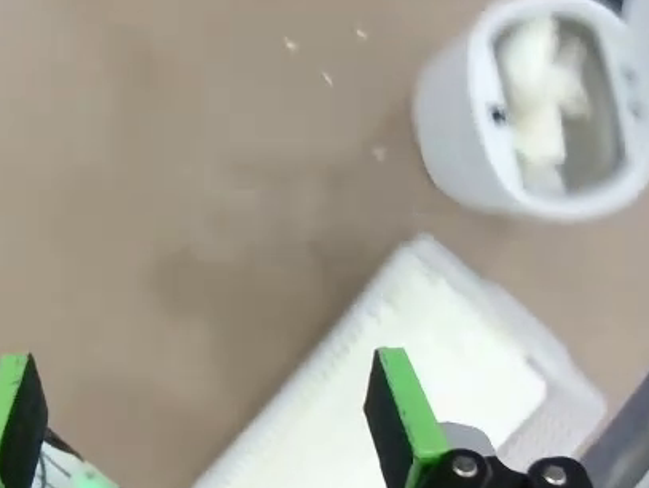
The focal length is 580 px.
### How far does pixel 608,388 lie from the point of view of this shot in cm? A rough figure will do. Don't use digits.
Fifty centimetres

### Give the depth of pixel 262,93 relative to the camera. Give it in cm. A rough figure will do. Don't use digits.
Forty-four centimetres

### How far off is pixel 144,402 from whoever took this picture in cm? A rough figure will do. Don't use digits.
Forty-five centimetres

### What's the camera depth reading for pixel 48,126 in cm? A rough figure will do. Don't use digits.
Forty-two centimetres

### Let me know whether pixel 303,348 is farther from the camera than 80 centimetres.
No

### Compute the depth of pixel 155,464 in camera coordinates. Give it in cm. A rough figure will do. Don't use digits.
Forty-six centimetres

